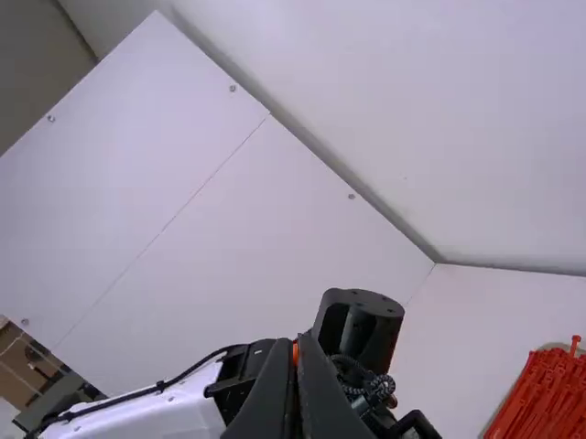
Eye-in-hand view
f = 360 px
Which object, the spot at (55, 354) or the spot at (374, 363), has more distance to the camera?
spot at (55, 354)

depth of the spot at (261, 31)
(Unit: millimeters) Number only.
769

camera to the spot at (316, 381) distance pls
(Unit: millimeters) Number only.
68

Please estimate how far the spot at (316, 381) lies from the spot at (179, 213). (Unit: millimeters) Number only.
853

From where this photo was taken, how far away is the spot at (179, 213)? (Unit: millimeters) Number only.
871

